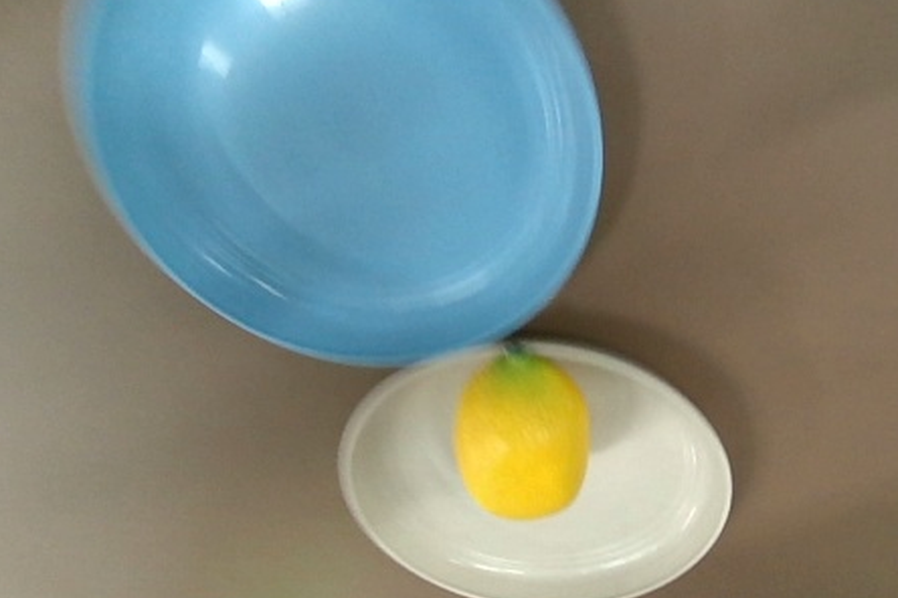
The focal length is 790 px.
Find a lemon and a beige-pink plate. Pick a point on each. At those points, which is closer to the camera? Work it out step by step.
Lemon: pixel (522, 437), depth: about 32.2 cm
Beige-pink plate: pixel (660, 504), depth: about 40.3 cm
Comparison: 32.2 < 40.3
Answer: lemon
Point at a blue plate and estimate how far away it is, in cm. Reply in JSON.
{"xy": [336, 110], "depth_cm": 29.6}
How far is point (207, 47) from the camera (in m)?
0.285
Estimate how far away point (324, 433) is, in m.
0.409
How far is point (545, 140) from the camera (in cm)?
28.8
